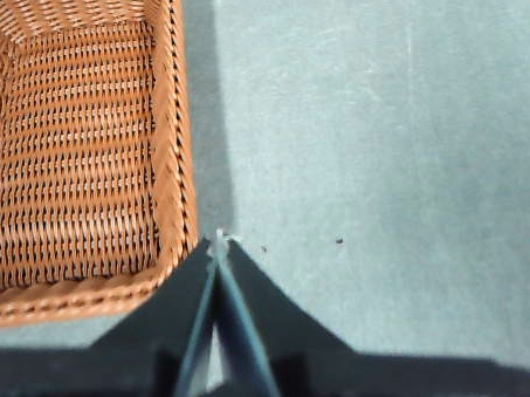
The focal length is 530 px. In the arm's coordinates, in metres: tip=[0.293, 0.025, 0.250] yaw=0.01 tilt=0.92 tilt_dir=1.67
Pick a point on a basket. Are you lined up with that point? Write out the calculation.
Basket: pixel (46, 207)
Where the gripper would land if lowered vertically: (263, 379)
Offset right in the image ≈ -0.155 m
Offset up in the image ≈ 0.117 m
Image right, in the arm's axes = (cos(yaw), sin(yaw)) = (cos(0.01), sin(0.01)) = (1.000, 0.010)
Image up, in the arm's axes = (-sin(yaw), cos(yaw)) = (-0.010, 1.000)
Move = offset right × image right + offset up × image up = -0.155 × (1.000, 0.010) + 0.117 × (-0.010, 1.000) = (-0.156, 0.115) m
Target = tip + move = (0.293, 0.025) + (-0.156, 0.115) = (0.137, 0.140) m
Length of the move = √((-0.156)² + 0.115²) = 0.194 m
Lined up (within 0.02 m)? 0.194 ≥ 0.02, so no
